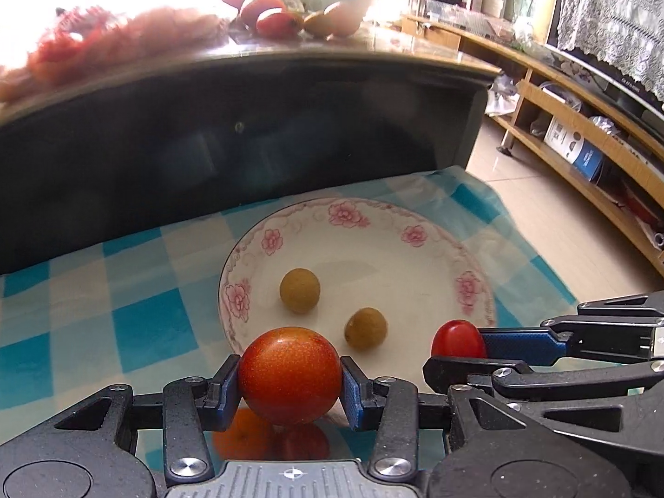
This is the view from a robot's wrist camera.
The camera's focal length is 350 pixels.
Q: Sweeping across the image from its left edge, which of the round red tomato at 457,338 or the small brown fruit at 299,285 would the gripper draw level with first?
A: the small brown fruit
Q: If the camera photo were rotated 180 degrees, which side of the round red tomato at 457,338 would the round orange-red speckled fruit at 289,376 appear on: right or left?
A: right
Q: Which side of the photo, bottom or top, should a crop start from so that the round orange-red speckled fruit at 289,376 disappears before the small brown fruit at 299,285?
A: bottom
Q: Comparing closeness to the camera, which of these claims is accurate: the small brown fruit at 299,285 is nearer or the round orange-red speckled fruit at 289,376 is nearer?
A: the round orange-red speckled fruit is nearer
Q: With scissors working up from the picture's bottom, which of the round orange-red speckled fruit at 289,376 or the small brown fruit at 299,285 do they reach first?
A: the round orange-red speckled fruit
